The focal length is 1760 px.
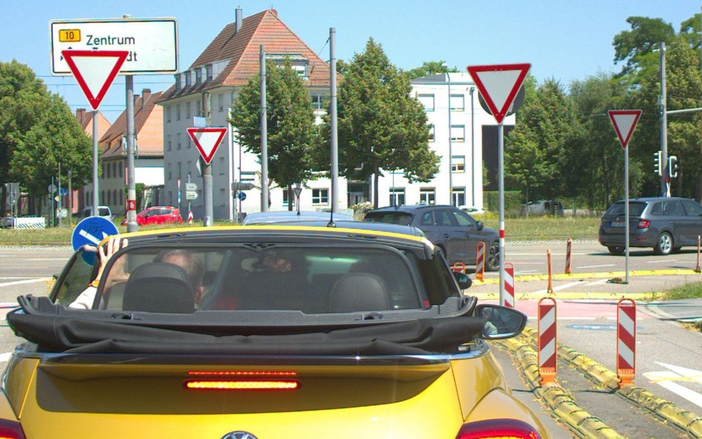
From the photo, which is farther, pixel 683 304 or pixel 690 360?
pixel 683 304

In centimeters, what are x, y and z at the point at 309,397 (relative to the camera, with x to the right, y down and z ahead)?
(-11, 46, 454)

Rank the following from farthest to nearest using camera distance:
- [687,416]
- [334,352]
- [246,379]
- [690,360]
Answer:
[690,360] → [687,416] → [334,352] → [246,379]

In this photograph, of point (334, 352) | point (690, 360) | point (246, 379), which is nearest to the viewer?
point (246, 379)

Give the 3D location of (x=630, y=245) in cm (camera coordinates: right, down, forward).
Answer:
(706, 66, 4439)

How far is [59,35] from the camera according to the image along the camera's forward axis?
2529 cm

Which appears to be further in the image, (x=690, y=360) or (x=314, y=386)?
(x=690, y=360)

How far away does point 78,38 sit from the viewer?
83.3 feet

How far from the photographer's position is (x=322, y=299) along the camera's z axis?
18.8 ft

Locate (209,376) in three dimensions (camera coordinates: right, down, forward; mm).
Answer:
(-375, 413, 4650)

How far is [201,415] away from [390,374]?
535 millimetres

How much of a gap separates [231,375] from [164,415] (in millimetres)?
257

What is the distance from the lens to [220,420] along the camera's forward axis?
4501 millimetres

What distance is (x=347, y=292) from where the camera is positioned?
226 inches

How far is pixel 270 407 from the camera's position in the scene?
182 inches

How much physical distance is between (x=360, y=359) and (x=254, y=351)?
0.29m

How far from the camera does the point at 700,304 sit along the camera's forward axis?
26313mm

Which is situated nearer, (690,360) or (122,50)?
(690,360)

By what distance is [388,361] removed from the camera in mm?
4761

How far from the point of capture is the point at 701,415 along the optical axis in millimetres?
12992

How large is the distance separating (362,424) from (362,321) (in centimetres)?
125

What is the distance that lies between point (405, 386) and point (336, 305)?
1213 millimetres

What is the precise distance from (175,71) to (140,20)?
88cm
